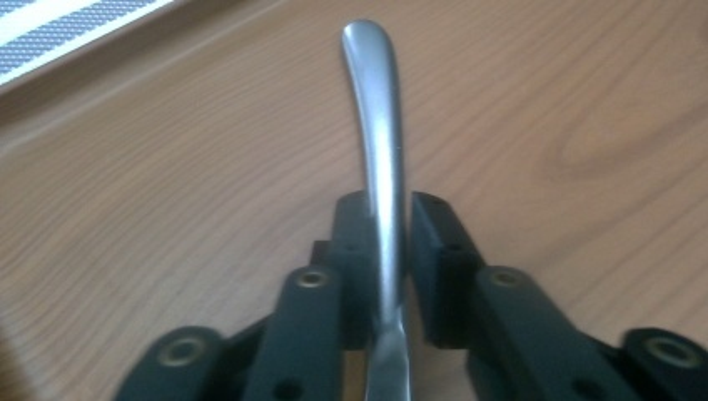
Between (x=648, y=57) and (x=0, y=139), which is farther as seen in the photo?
(x=648, y=57)

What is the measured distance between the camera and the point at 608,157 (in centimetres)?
12.9

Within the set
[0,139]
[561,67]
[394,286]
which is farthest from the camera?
[561,67]

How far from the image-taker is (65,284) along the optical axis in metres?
0.105

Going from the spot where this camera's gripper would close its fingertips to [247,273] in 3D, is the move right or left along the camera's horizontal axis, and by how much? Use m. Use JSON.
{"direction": "left", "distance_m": 0.042}

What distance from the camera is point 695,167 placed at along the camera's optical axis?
131 mm

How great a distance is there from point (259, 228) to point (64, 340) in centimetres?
6.1

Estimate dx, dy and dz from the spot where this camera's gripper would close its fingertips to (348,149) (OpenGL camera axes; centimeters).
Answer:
(-1.2, 2.5, -0.9)

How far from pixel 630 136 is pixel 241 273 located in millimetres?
145

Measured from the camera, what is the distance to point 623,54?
0.143m

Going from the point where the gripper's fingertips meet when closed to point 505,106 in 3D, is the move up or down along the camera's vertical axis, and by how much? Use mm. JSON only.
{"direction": "up", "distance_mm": 42}

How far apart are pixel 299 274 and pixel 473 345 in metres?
0.038

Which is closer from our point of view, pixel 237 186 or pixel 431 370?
pixel 431 370

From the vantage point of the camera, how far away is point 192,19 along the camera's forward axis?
0.127 m

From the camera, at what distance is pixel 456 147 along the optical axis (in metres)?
0.126

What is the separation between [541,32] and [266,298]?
0.144 m

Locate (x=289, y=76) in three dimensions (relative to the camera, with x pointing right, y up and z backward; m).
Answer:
(-0.023, 0.044, -0.129)

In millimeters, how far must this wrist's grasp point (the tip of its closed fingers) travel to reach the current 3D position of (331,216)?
17

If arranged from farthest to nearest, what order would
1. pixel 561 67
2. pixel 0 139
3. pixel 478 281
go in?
pixel 561 67 → pixel 0 139 → pixel 478 281

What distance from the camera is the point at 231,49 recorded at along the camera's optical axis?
0.130 m

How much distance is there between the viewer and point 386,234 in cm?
9.5

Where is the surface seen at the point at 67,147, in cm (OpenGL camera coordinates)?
(-9.2, 1.7, -11.5)

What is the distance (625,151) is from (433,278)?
0.104 meters

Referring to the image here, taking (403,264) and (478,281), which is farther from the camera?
(403,264)

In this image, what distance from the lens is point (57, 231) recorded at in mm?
108

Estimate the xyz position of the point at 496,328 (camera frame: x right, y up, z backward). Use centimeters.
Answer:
(2.4, -2.1, -6.0)

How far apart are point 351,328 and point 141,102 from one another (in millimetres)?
104
